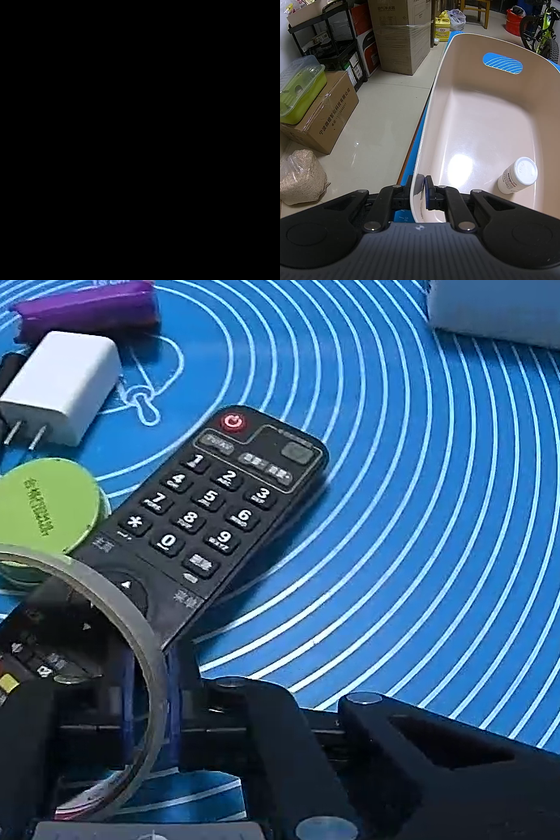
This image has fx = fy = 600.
Input: Between the blue mat at [439, 475] and the black remote at [212, 506], which is nearer the lens?
Output: the black remote
Input: What's the length of the vector from the green round tin at [39, 510] to the point at [547, 461]? No need to be exact. Write numbers in words.
Output: twenty centimetres
Input: Estimate the real-world distance between the point at [219, 494] and the blue mat at [439, 475]. No need to be exact. Write numbers in words.
Output: nine centimetres
Input: distance camera the green round tin at [39, 510]
No need to be exact. Write numbers in words.
Output: twenty centimetres
